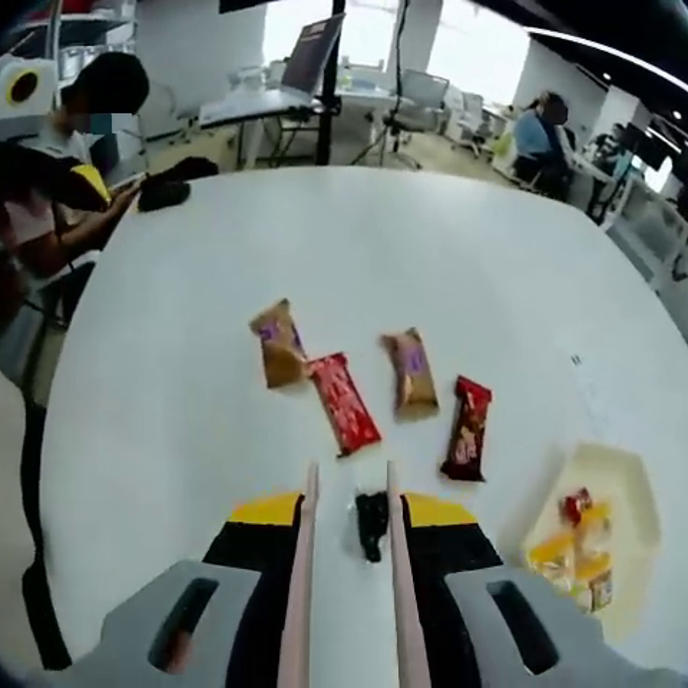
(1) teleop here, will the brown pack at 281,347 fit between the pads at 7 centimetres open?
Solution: yes
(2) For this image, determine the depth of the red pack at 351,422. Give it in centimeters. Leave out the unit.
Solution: 21.7
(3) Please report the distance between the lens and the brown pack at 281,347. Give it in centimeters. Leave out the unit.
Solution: 23.0
